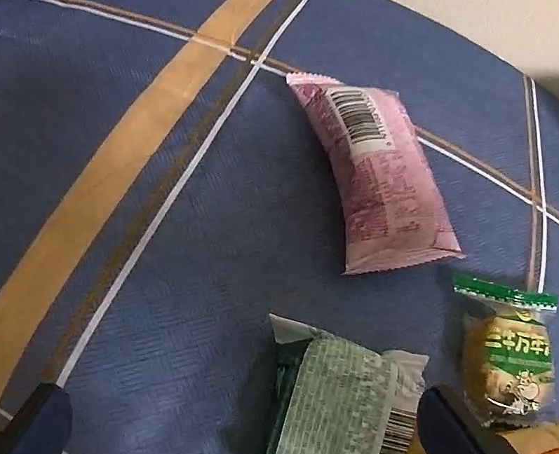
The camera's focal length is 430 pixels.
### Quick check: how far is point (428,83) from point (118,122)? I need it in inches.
Approx. 7.9 inches.

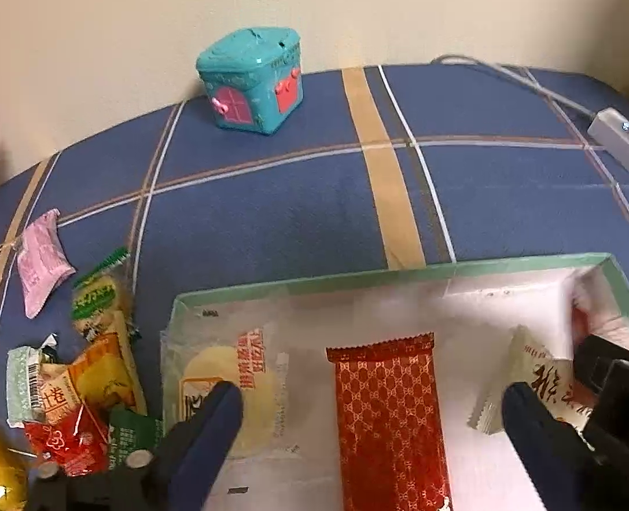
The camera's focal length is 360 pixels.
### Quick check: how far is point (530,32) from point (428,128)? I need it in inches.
Approx. 9.8 inches.

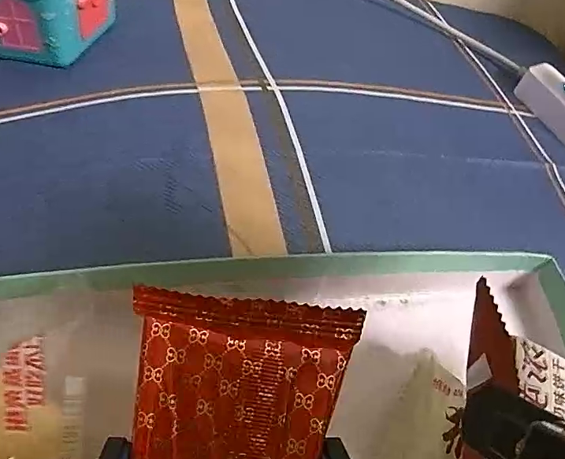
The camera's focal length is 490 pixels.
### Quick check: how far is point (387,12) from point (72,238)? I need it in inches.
Approx. 13.5 inches.

